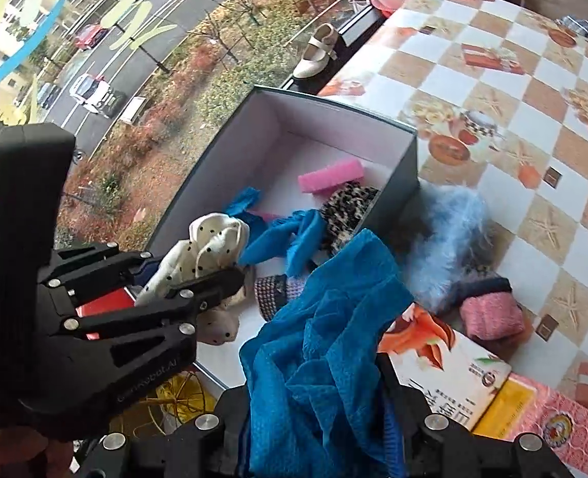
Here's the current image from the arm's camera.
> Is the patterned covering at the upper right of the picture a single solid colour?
No, it has a checked pattern with printed pictures.
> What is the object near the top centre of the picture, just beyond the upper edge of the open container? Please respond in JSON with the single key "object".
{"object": "shoe"}
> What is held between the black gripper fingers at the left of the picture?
The gripper at the left is holding a cream cloth with dark spots.
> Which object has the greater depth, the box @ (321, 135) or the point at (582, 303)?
box @ (321, 135)
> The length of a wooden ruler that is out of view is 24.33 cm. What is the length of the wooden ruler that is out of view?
The wooden ruler is 24.33 cm long.
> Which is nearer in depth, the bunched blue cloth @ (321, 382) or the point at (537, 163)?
bunched blue cloth @ (321, 382)
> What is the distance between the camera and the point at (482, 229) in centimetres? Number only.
26.3
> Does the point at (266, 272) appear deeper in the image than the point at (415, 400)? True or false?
true
